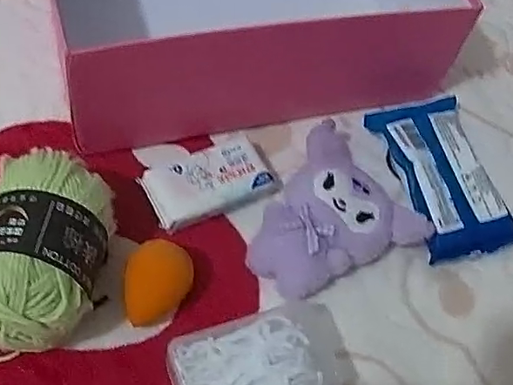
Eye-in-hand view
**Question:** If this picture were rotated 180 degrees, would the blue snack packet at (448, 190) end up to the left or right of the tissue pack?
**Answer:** left

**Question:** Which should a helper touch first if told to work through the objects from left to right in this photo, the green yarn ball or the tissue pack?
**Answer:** the green yarn ball

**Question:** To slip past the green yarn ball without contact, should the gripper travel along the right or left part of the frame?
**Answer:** right

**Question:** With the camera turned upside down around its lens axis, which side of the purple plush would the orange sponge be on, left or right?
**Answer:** right

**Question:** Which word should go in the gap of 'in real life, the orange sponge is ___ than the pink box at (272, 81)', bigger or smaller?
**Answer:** smaller

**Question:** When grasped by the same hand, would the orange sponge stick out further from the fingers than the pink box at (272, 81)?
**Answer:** no

